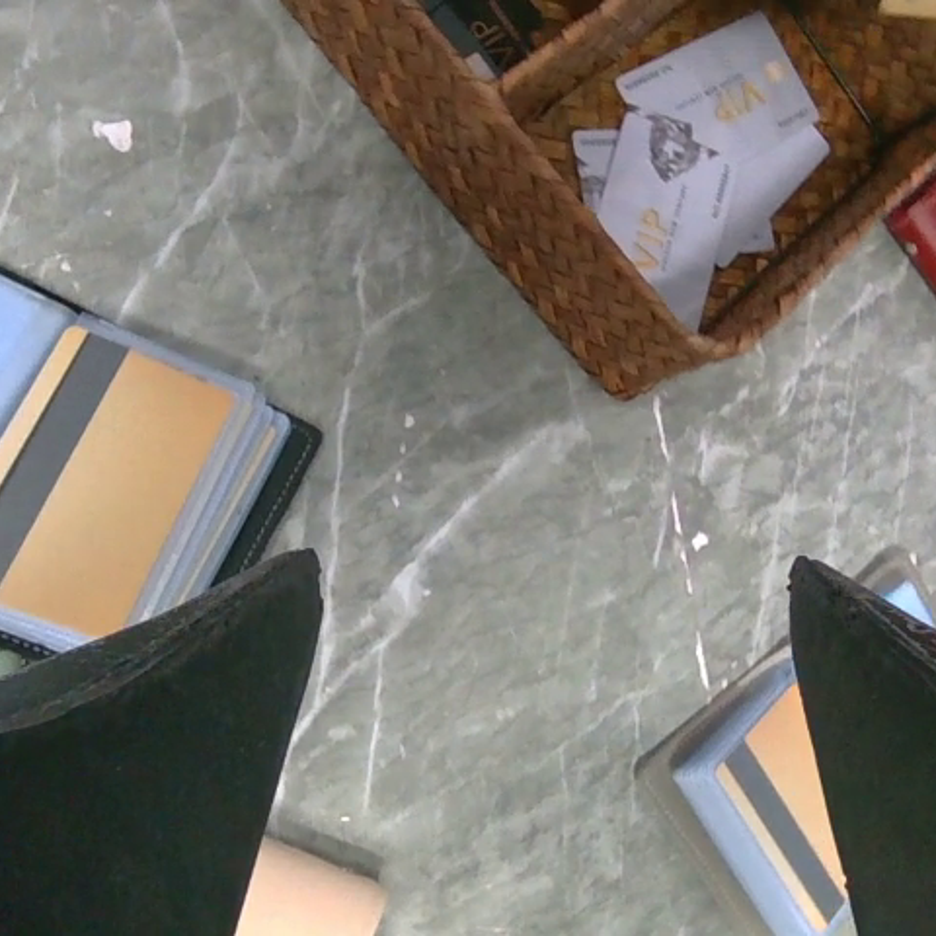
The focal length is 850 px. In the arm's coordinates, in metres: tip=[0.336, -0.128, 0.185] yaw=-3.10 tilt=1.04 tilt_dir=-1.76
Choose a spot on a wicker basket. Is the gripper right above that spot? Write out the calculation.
Wicker basket: at (482, 135)
Going straight down, the gripper lands at: (402, 568)
Gap right in the image ≈ 0.008 m
Gap up in the image ≈ 0.132 m
Image right, in the arm's axes = (cos(yaw), sin(yaw)) = (cos(-3.10), sin(-3.10)) = (-0.999, -0.042)
Image up, in the arm's axes = (-sin(yaw), cos(yaw)) = (0.042, -0.999)
Move = gap right × image right + gap up × image up = 0.008 × (-0.999, -0.042) + 0.132 × (0.042, -0.999) = (-0.002, -0.132) m
Goal = tip + move = (0.336, -0.128) + (-0.002, -0.132) = (0.334, -0.260) m
Distance to move = √((-0.002)² + (-0.132)²) = 0.132 m
Lined up (within 0.02 m)? 0.132 ≥ 0.02, so no
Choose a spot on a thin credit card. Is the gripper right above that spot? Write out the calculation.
Thin credit card: at (57, 531)
Going straight down, the gripper lands at: (402, 568)
Gap right in the image ≈ -0.107 m
Gap up in the image ≈ 0.010 m
Image right, in the arm's axes = (cos(yaw), sin(yaw)) = (cos(-3.10), sin(-3.10)) = (-0.999, -0.042)
Image up, in the arm's axes = (-sin(yaw), cos(yaw)) = (0.042, -0.999)
Move = gap right × image right + gap up × image up = -0.107 × (-0.999, -0.042) + 0.010 × (0.042, -0.999) = (0.107, -0.005) m
Goal = tip + move = (0.336, -0.128) + (0.107, -0.005) = (0.443, -0.133) m
Distance to move = √(0.107² + (-0.005)²) = 0.107 m
Lined up (within 0.02 m)? 0.107 ≥ 0.02, so no
